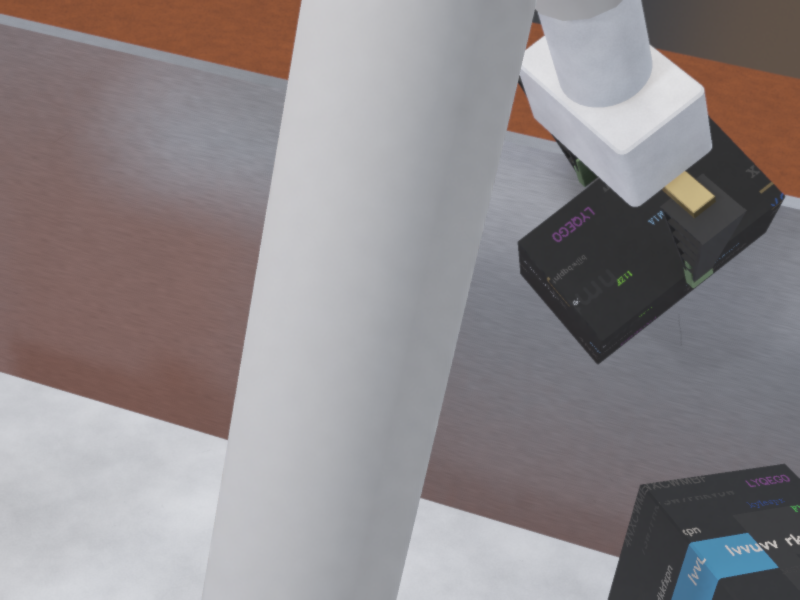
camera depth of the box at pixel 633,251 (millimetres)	692
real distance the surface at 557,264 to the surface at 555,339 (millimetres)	176
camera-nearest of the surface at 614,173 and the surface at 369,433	surface at 369,433
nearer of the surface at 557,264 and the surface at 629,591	surface at 629,591
